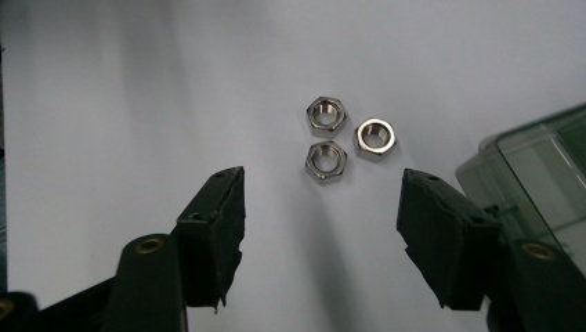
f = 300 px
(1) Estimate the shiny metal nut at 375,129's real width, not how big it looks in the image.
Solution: 2.1cm
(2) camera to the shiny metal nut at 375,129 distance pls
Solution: 17.3cm
